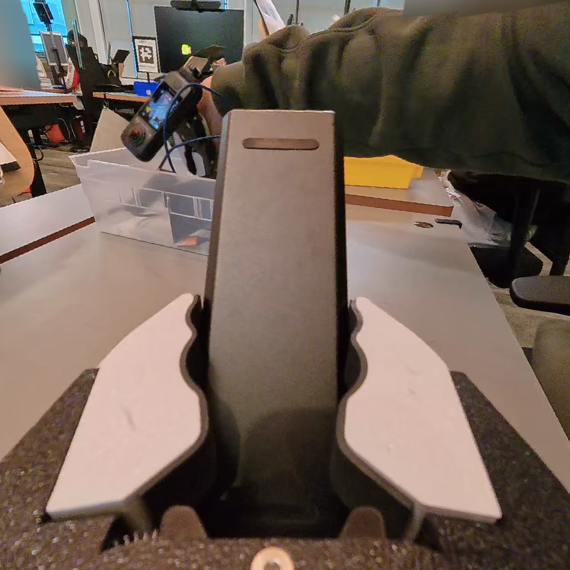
the dark hub seen at x=273, y=271 to the tabletop seen at x=36, y=340 dist: 28.2 centimetres.
depth reading for the tabletop seen at x=36, y=340: 29.9 centimetres.
nearer item, the point at x=459, y=134 vs the dark hub seen at x=273, y=271: The dark hub seen at x=273, y=271.
camera proximity the point at x=55, y=185 vs the point at x=114, y=437: The point at x=114, y=437.
the point at x=513, y=549 depth: 5.2 centimetres.
further back: the point at x=173, y=157 or the point at x=385, y=238: The point at x=173, y=157.
the point at x=26, y=301 distance from lens: 35.3 centimetres.
line length the point at x=513, y=549 to the point at x=385, y=238: 56.5 centimetres.
